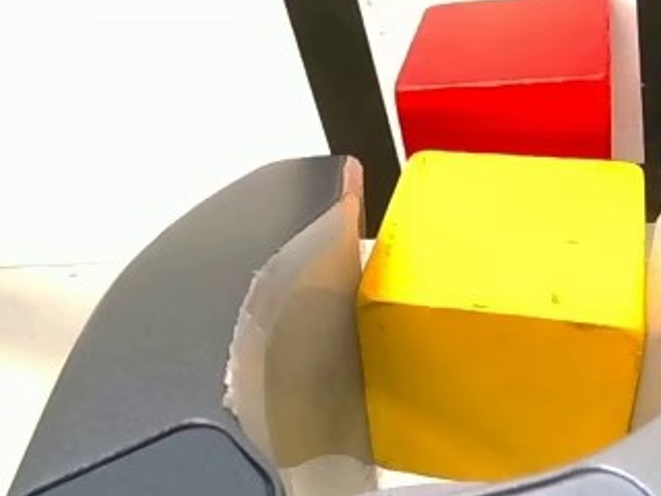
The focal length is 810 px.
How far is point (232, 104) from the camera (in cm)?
21.5
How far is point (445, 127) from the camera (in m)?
0.15
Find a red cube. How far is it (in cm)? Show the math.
Pixel: (502, 75)
Opposite edges: (399, 74), (610, 74)
Size in the image = 610 − 399 = 211 px
True size ≈ 3.9 cm
Depth = focal length × true size ÷ size in the image = 810 × 3.9 ÷ 211 = 15.0 cm
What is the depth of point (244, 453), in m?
0.07
